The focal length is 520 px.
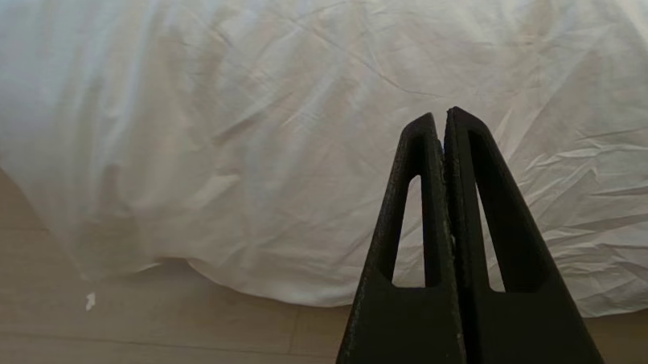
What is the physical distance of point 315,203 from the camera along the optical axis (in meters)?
0.506

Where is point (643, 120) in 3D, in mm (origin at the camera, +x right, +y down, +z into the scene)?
(258, -49, 392)

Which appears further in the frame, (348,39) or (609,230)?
(609,230)

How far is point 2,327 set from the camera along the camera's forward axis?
0.934 meters

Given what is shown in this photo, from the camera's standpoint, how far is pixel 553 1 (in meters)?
0.386

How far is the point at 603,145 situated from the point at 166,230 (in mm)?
444

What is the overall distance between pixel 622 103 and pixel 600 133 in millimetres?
32

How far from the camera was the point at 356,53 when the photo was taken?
0.437m

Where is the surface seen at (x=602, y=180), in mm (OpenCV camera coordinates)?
(245, -1, 434)

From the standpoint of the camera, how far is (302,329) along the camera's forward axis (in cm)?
81.3

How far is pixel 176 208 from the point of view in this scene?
0.564 m

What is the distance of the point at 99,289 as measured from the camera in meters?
0.938

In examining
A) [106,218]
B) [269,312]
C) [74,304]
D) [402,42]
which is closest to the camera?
[402,42]

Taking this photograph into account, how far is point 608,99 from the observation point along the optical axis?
395 mm

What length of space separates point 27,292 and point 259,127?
688mm

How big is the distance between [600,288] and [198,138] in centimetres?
42.8

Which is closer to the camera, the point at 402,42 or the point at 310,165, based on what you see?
the point at 402,42
